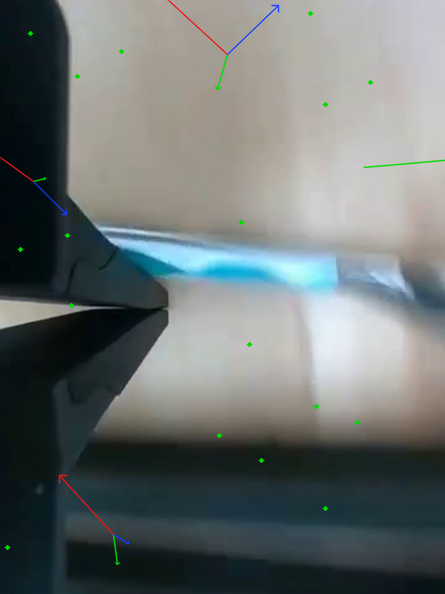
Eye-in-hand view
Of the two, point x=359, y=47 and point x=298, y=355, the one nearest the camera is point x=359, y=47.
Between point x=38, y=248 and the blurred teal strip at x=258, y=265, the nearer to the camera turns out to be point x=38, y=248.
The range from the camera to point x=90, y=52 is 85 millimeters.
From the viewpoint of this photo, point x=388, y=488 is 117 millimeters away.
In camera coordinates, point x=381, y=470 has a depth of 120 millimeters.
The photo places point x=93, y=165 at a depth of 98 millimeters.
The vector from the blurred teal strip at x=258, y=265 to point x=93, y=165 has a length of 49 millimeters.
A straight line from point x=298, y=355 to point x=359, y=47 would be 77 millimeters long.
